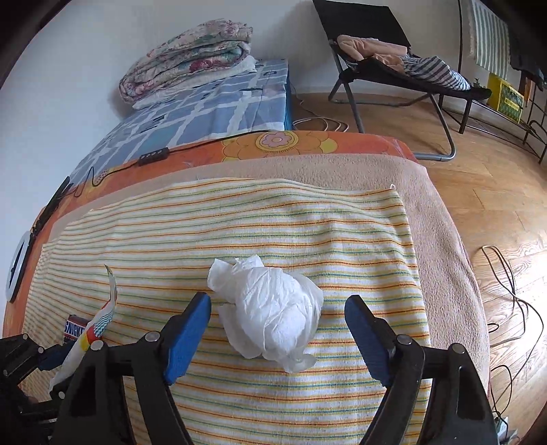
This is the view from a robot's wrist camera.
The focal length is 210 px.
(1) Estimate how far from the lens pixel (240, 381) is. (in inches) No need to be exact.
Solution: About 4 inches from the camera.
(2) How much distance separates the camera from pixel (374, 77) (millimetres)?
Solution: Depth: 460 millimetres.
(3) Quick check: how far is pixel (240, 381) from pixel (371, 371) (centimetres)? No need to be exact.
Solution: ~8 centimetres
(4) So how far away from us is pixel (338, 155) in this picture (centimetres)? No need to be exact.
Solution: The depth is 21 centimetres.
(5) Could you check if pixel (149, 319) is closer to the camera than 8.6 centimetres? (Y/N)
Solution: N.
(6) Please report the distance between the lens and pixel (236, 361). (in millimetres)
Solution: 111 millimetres or so.
